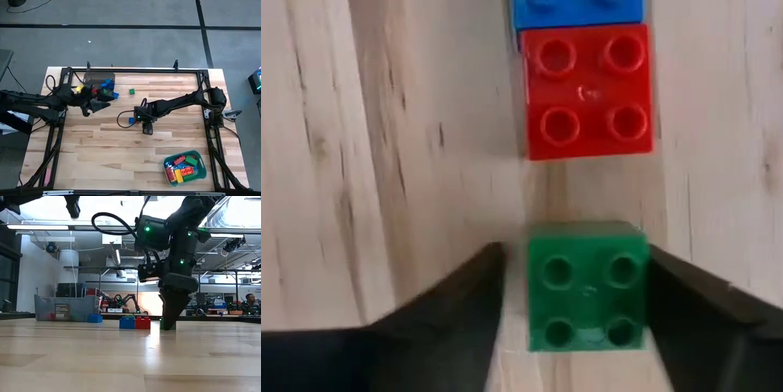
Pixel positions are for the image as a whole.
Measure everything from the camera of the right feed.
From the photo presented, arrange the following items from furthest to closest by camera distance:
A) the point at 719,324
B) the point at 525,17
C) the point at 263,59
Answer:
the point at 263,59 → the point at 525,17 → the point at 719,324

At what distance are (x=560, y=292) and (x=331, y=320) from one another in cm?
7.5

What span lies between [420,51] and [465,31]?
1.4 centimetres

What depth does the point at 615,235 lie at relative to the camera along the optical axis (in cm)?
9.2

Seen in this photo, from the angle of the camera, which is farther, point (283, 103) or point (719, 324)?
point (283, 103)

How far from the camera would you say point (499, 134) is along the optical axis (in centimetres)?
10.5

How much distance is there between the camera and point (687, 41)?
0.100 meters

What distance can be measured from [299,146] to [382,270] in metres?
0.044

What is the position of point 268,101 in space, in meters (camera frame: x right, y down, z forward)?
(-0.073, -0.027, 0.105)

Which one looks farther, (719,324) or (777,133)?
(777,133)

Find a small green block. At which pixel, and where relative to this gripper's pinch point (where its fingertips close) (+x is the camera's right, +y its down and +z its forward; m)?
(587, 285), offset (0.001, 0.004, -0.018)

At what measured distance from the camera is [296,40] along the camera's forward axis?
10.3 centimetres

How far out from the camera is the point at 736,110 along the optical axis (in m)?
0.102

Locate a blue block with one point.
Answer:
(579,11)

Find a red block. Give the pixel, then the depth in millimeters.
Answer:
(587, 92), 84 millimeters

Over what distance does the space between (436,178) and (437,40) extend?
0.039 m

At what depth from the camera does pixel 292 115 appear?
0.105 meters

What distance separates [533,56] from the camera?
0.084 metres

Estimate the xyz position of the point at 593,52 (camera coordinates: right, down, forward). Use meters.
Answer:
(0.017, -0.034, 0.083)

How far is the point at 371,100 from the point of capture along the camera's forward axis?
104 mm
